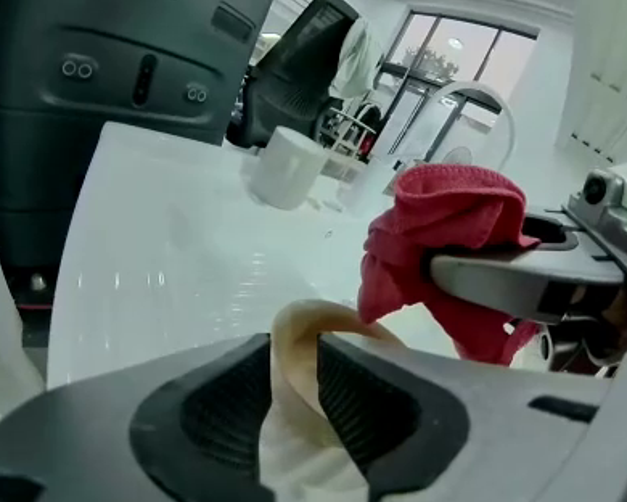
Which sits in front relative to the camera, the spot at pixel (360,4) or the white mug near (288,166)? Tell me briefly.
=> Closer: the white mug near (288,166)
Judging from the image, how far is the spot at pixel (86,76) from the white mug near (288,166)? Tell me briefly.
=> Best guess: 360 mm.
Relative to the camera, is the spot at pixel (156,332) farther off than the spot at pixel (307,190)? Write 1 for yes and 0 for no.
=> 0
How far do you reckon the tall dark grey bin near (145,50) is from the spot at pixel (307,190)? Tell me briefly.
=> Roughly 369 mm.
